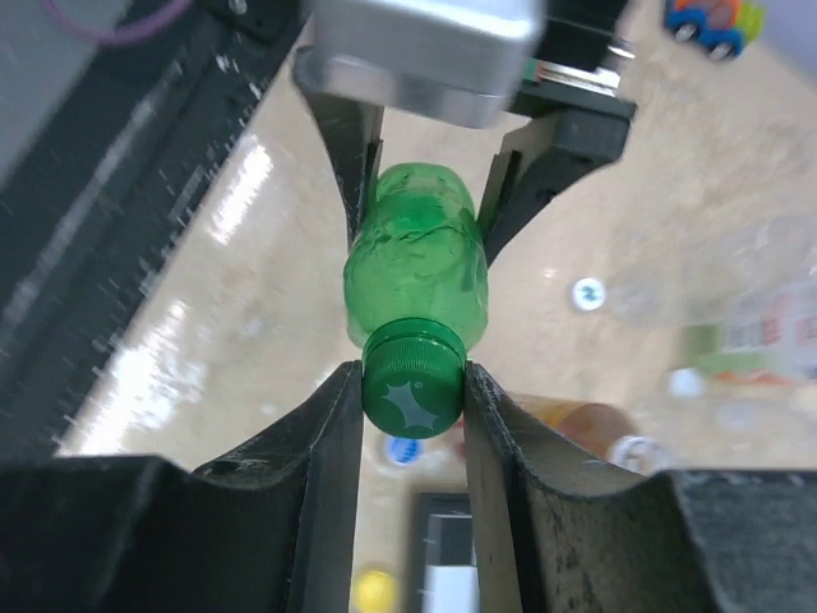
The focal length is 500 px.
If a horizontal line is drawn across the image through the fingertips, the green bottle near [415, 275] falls above it.
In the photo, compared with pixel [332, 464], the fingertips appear higher.
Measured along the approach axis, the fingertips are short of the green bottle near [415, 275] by 3.5 cm.
